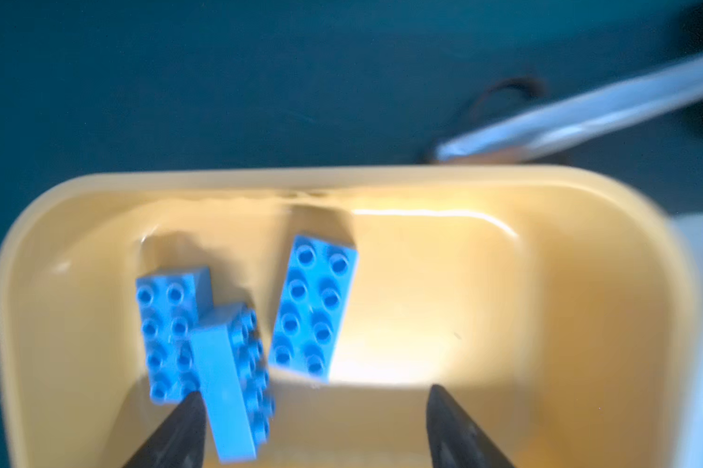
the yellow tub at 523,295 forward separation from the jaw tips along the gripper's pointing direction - 0.07 metres
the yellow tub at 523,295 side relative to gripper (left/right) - right
